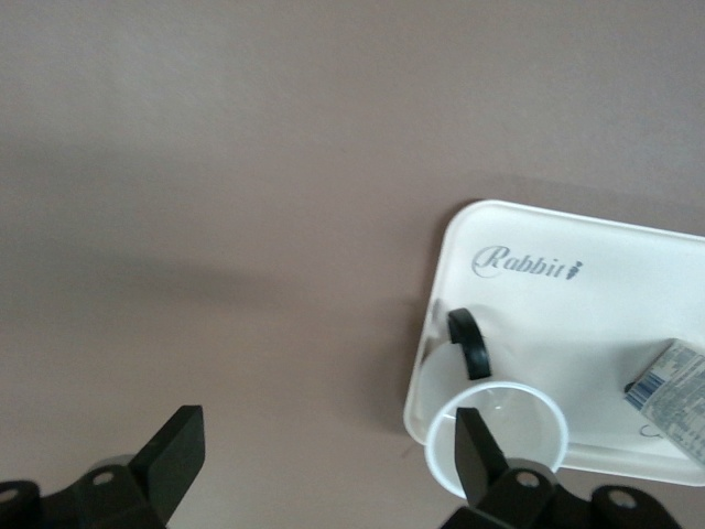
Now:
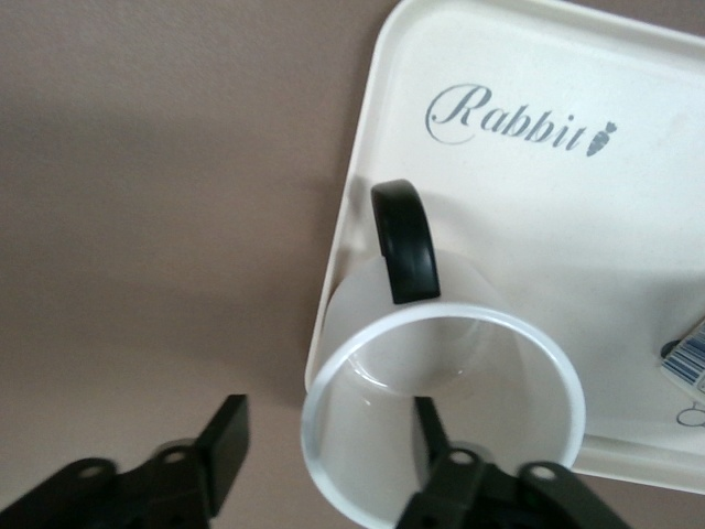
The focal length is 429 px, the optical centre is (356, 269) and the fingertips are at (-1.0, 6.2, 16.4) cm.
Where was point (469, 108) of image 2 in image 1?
[497, 258]
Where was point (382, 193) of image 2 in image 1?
[456, 319]
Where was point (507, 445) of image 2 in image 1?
[527, 451]
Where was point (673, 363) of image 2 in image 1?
[630, 397]
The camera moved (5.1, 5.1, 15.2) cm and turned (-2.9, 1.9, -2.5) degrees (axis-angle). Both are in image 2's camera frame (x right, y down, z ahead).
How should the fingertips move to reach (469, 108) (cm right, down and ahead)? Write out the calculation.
Match in image 1: (497, 258)
Lens distortion: small
Without the rotation = (497, 258) rotated by (2.9, -1.9, 2.5) degrees = (483, 242)
Disparity in y = 242 − 108 = 134 px
Pixels from centre = 242 − 269 = -27 px
Depth = (focal length × move down − pixels from centre × move ahead) ÷ disparity = (429 × 5.1 − (-27) × 15.2) ÷ 134 = (2187.9 − (-410.4)) ÷ 134 = 2598.3 ÷ 134 = 19.4 cm
Right of the camera = (x − centre x) × depth ÷ focal length = (469 − 356) × 19.4 ÷ 429 = 5.1 cm
Down from the camera = (y − centre y) × depth ÷ focal length = (108 − 269) × 19.4 ÷ 429 = -7.3 cm
Offset = (right, down, depth) − fingertips = (5.1, -7.3, 19.4) − (-1.0, 6.2, 16.4) = (6.1, -13.5, 3.0) cm
Between the fingers? no
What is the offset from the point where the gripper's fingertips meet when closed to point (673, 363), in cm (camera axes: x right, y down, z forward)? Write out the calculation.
Match in image 1: (630, 397)
Lens distortion: small
Without the rotation = (630, 397) rotated by (2.9, -1.9, 2.5) degrees = (602, 382)
Disparity in x = 602 − 673 = -71 px
Pixels from centre = 602 − 356 = 246 px
Depth = (focal length × move right − pixels from centre × move ahead) ÷ disparity = (429 × 5.1 − 246 × 15.2) ÷ (-71) = (2187.9 − 3739.2) ÷ (-71) = -1551.3 ÷ (-71) = 21.8 cm
Right of the camera ≈ 16.4 cm
Down from the camera ≈ 4.8 cm
Offset = (right, down, depth) − fingertips = (16.4, 4.8, 21.8) − (-1.0, 6.2, 16.4) = (17.4, -1.4, 5.4) cm
Between the fingers? no
